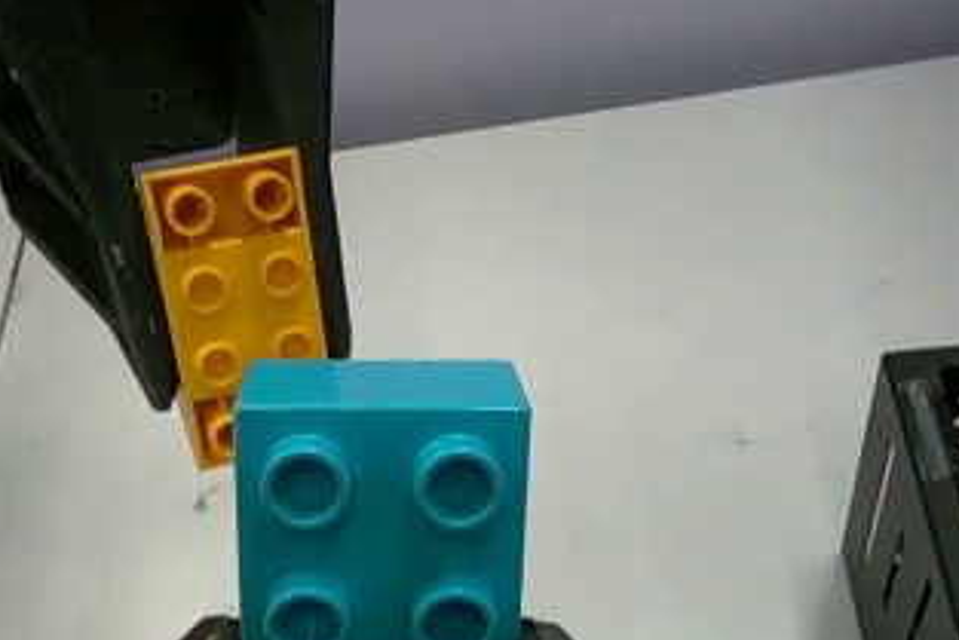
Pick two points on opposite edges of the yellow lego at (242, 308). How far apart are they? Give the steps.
Real size ≈ 3.0 cm
Edges: (168, 321), (316, 297)
Apparent size = √((316 − 168)² + (321 − 297)²) = 150 px
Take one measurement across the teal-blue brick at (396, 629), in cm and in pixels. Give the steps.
Real size ≈ 3.0 cm
Edges: (243, 629), (519, 629)
Apparent size = 519 − 243 = 276 px
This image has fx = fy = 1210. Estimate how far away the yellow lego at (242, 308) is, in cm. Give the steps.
Distance = focal length × real size ÷ apparent size = 1210 × 3.0 ÷ 150 = 24.2 cm
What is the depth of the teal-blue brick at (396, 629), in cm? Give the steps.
Distance = focal length × real size ÷ apparent size = 1210 × 3.0 ÷ 276 = 13.2 cm
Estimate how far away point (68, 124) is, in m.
0.242
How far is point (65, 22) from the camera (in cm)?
23.6
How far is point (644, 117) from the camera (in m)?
0.771
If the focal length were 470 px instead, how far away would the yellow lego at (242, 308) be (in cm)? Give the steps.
Distance = focal length × real size ÷ apparent size = 470 × 3.0 ÷ 150 = 9.4 cm
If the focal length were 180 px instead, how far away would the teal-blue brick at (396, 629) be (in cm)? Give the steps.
Distance = focal length × real size ÷ apparent size = 180 × 3.0 ÷ 276 = 2.0 cm
